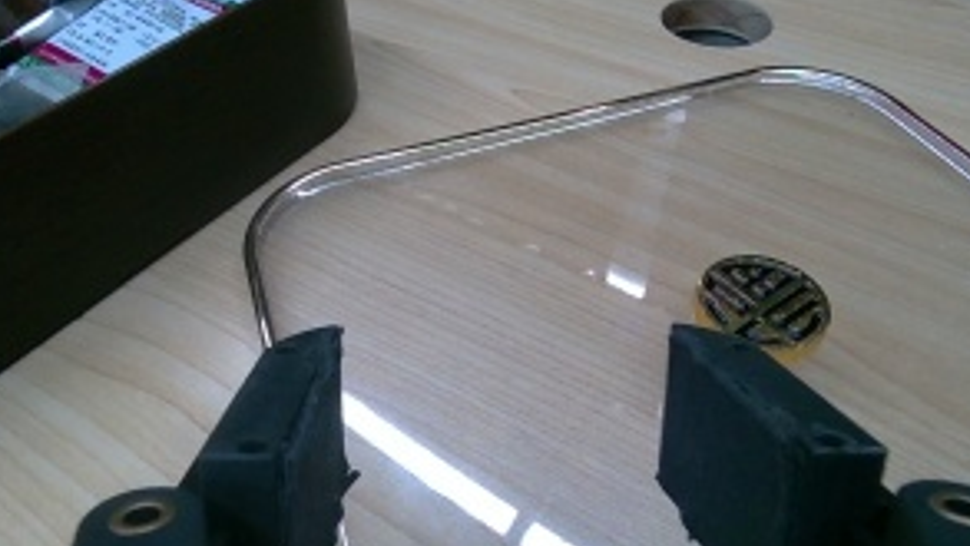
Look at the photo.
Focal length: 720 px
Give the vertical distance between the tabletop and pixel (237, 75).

4.5 cm.

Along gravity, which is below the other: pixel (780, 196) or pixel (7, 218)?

Pixel (780, 196).

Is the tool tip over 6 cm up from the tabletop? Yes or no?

Yes.

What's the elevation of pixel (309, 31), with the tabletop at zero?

4.5 cm.

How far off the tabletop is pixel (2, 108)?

5.4 cm.

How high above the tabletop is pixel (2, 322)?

1.6 cm.

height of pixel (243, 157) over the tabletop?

1.7 cm.

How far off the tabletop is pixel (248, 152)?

1.7 cm.

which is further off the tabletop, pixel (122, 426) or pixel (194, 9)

Pixel (194, 9).

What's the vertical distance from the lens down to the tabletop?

16.7 cm.

